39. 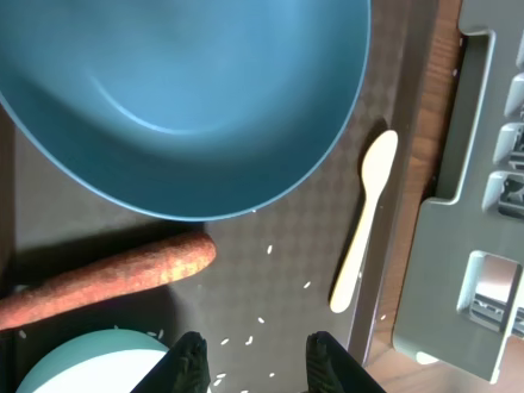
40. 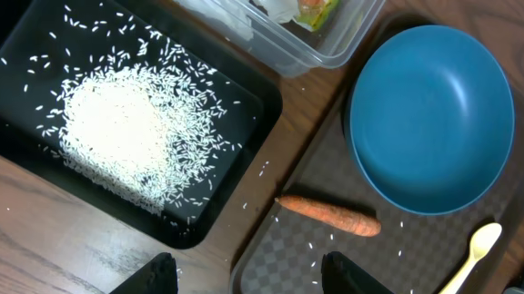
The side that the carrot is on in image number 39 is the left.
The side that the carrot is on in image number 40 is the right.
